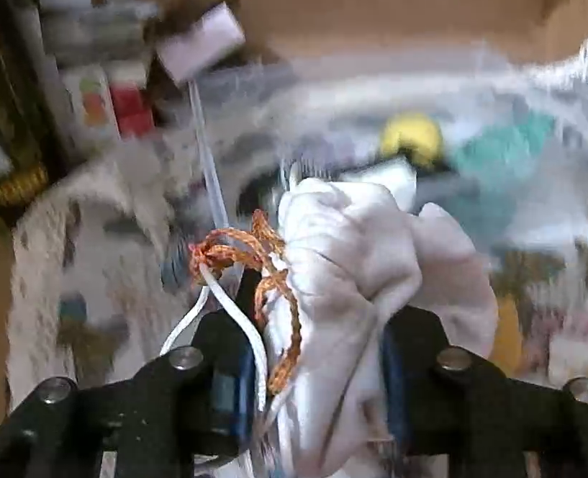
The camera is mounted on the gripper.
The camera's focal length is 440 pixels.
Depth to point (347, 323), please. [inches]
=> ~3.9 in
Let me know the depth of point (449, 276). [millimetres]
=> ~121 mm
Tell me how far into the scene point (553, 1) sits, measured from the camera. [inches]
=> ~17.9 in
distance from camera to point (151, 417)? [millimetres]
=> ~69 mm
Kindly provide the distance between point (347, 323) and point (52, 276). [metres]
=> ~0.224 m
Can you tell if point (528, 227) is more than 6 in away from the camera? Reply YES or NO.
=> YES
